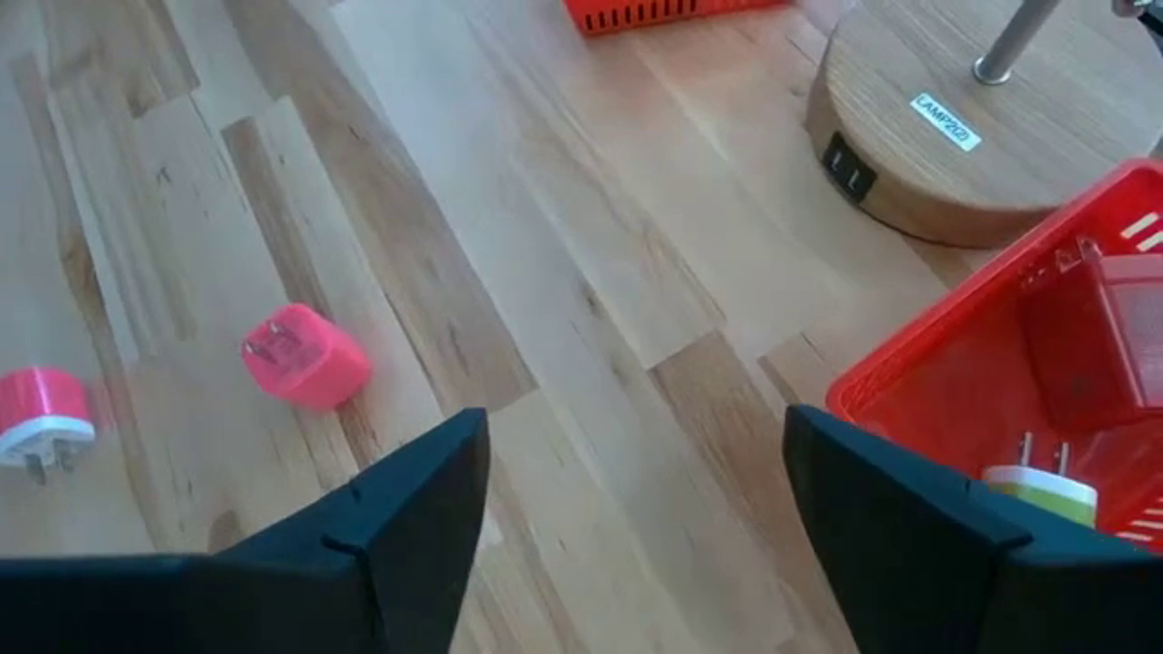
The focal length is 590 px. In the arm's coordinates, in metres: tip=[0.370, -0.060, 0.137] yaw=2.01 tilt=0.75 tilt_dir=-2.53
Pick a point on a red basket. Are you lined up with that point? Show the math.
Red basket: pixel (938, 391)
Spot straight below the gripper: (676, 500)
Gap right in the image ~ 0.111 m
Gap up in the image ~ 0.043 m
Image right, in the arm's axes = (cos(yaw), sin(yaw)) = (cos(2.01), sin(2.01)) = (-0.425, 0.905)
Image up, in the arm's axes = (-sin(yaw), cos(yaw)) = (-0.905, -0.425)
Move = gap right * image right + gap up * image up = 0.111 * (-0.425, 0.905) + 0.043 * (-0.905, -0.425) = (-0.086, 0.082) m
Target = tip + move = (0.370, -0.060) + (-0.086, 0.082) = (0.284, 0.022) m
Distance to move = sqrt((-0.086)**2 + 0.082**2) = 0.119 m
Lined up (within 0.02 m)? 0.119 >= 0.02, so no
